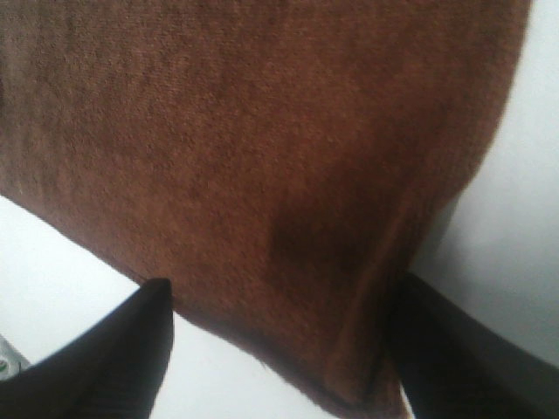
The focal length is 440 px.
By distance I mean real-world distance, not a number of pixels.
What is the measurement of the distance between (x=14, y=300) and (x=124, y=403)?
24.8 centimetres

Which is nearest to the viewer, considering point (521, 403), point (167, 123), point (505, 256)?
point (521, 403)

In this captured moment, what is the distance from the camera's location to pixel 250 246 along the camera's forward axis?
0.491ft

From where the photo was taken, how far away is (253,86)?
0.139 meters

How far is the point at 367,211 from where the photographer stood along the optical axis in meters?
0.123

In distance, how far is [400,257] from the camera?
0.393 ft

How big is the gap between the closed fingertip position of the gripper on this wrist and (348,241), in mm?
28

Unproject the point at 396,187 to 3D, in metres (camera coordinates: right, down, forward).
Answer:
(0.031, -0.002, 0.118)

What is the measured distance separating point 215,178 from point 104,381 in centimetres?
8.8

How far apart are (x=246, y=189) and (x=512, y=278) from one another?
8.2cm

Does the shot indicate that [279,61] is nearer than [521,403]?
No

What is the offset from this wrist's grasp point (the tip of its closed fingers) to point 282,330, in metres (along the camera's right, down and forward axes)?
(0.001, 0.014, 0.026)

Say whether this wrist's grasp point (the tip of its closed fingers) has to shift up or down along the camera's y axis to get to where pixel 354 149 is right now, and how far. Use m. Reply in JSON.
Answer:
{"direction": "up", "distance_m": 0.044}

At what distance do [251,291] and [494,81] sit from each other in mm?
98

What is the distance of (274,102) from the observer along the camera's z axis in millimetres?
136

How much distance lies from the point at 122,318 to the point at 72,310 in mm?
176

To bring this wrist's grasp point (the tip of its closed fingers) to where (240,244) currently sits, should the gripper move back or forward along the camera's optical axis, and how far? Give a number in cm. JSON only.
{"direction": "forward", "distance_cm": 3.2}

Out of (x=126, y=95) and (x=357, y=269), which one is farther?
(x=126, y=95)

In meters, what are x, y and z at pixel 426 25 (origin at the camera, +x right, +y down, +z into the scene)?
(0.036, -0.041, 0.108)

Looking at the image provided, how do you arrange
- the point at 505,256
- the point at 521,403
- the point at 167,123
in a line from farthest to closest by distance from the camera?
the point at 167,123, the point at 505,256, the point at 521,403

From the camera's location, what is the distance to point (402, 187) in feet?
0.384

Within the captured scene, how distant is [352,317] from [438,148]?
55 millimetres

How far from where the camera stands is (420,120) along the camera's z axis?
11.2 centimetres

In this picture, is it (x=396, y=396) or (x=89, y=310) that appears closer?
(x=396, y=396)

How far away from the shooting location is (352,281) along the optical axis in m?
0.129

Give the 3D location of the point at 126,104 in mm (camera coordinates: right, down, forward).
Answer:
(-61, -36, 176)

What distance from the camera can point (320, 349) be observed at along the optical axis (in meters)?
0.138
